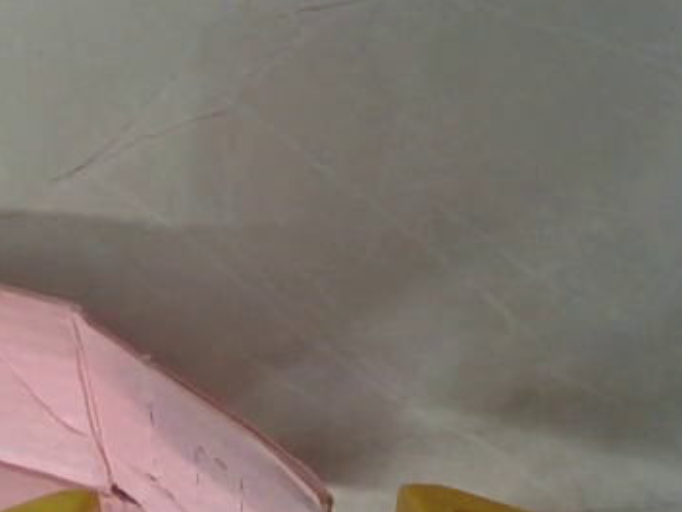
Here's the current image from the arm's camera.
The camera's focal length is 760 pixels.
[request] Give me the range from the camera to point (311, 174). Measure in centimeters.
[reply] 10.7 cm
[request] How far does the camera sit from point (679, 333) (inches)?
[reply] 4.0 in
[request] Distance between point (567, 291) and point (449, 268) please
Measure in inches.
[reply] 0.6 in
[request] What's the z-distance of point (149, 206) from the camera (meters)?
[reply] 0.113 m
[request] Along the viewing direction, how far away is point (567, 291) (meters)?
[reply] 0.104 m
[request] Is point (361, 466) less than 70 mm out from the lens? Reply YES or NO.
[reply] NO
